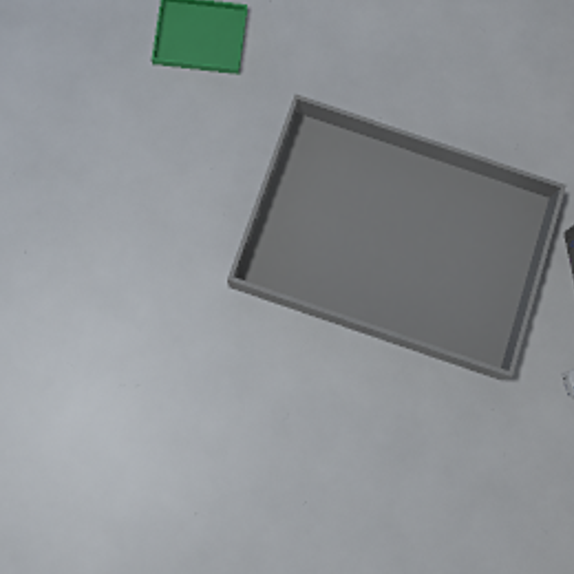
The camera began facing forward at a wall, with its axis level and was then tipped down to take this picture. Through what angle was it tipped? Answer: ~80°
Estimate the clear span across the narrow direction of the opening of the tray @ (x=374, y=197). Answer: ~15.6 centimeters
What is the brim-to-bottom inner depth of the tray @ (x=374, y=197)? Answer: ~3.2 centimeters
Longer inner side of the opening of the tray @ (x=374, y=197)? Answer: ~22.6 centimeters
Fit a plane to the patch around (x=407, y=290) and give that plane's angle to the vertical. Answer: ~90°
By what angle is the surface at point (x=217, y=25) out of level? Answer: ~0°
